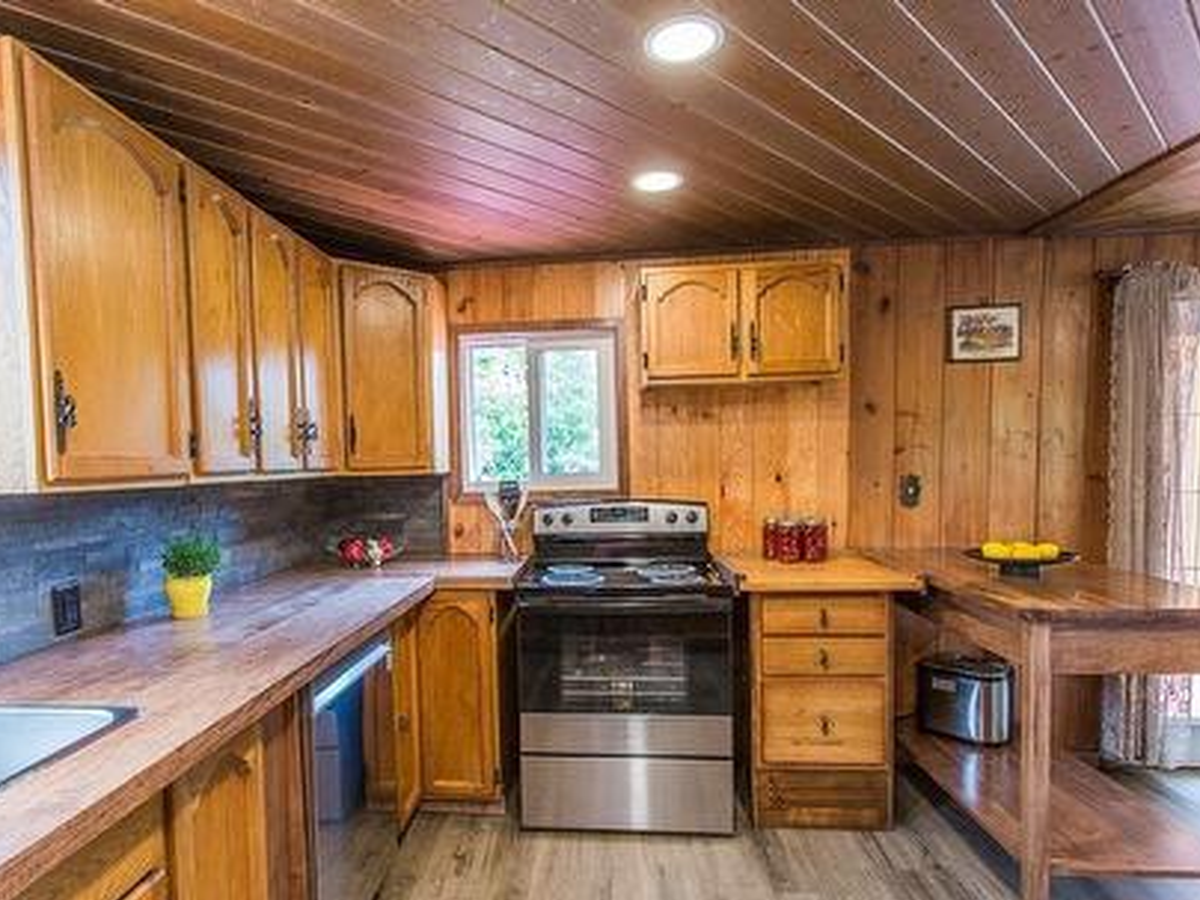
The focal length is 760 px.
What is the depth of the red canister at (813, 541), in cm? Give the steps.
Edge pixels: (815, 519), (815, 563)
True span ≈ 16.7 cm
Apparent span = 563 − 519 = 44 px
Distance = focal length × true span ÷ apparent span = 760 × 16.7 ÷ 44 = 288.5 cm
